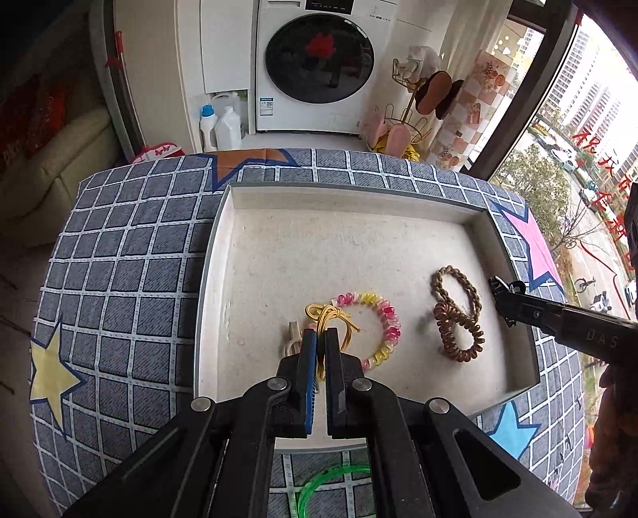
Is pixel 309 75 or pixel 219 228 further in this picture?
pixel 309 75

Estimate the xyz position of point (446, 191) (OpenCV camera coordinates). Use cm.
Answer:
(17.0, -11.1, 29.1)

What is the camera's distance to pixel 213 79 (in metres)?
0.833

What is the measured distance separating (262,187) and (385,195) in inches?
4.61

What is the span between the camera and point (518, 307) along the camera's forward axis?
0.130m

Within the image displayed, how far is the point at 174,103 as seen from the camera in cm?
64.9

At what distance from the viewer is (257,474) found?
41 mm

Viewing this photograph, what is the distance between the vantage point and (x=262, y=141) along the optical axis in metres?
1.165

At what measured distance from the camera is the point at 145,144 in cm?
71.8

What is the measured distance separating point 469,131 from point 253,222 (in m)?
0.936

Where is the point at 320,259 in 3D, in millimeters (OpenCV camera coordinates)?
(-1, -11, 212)

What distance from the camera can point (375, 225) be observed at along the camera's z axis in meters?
0.240

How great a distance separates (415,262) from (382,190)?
0.076 meters

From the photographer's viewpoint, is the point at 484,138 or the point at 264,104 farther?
the point at 264,104

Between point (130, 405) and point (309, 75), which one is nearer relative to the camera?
point (130, 405)

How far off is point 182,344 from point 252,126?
1316mm

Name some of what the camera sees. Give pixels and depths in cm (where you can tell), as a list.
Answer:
- pink-and-yellow spiral bracelet [379, 327]
- shallow white tray [471, 213]: 24.8 cm
- checked star-print cloth [132, 255]: 19.1 cm
- yellow cord hair tie [330, 314]

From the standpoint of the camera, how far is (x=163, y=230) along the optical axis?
0.209m
